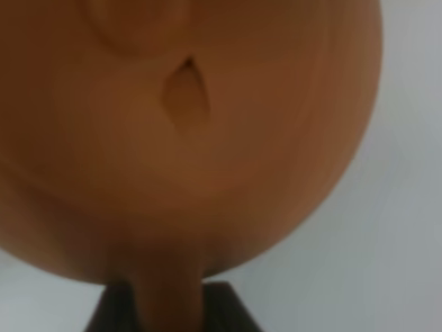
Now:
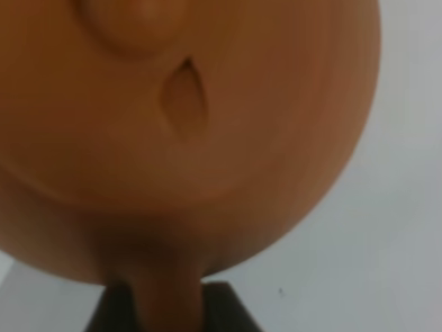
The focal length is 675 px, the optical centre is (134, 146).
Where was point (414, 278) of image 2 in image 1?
out of view
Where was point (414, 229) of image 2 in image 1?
out of view
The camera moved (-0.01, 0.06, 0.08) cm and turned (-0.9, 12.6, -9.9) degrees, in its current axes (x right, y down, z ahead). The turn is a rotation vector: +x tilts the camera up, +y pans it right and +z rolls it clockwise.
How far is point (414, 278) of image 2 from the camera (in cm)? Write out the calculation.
Same point in image 1: out of view, so can't triangulate
Depth ≈ 33.0 cm
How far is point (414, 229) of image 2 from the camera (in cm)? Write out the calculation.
Same point in image 1: out of view, so can't triangulate
Depth ≈ 32.0 cm
